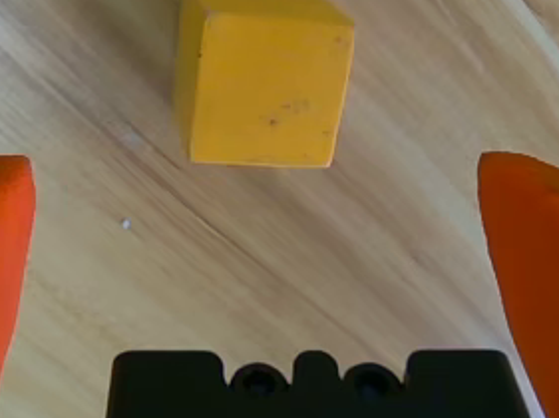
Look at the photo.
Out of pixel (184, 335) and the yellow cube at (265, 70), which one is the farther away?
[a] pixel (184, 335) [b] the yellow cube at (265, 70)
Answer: a
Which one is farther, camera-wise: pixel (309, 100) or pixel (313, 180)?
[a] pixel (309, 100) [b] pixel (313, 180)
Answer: b
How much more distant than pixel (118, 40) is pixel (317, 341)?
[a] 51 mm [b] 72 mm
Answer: b
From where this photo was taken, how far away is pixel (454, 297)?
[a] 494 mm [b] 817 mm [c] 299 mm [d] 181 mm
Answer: c
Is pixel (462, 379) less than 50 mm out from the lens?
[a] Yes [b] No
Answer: b
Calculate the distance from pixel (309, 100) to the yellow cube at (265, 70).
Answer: 15 mm
